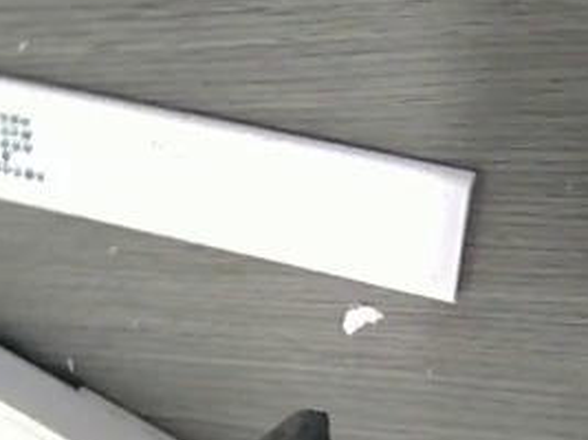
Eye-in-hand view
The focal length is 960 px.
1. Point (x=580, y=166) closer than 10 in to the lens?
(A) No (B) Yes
B
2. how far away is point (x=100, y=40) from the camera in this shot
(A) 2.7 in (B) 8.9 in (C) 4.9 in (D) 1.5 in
B
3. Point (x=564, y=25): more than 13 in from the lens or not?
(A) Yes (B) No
B
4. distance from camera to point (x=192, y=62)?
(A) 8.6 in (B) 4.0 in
A
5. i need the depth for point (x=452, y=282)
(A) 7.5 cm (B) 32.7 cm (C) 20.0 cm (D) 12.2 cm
C
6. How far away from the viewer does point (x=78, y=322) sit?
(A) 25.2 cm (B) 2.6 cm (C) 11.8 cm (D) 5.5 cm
A
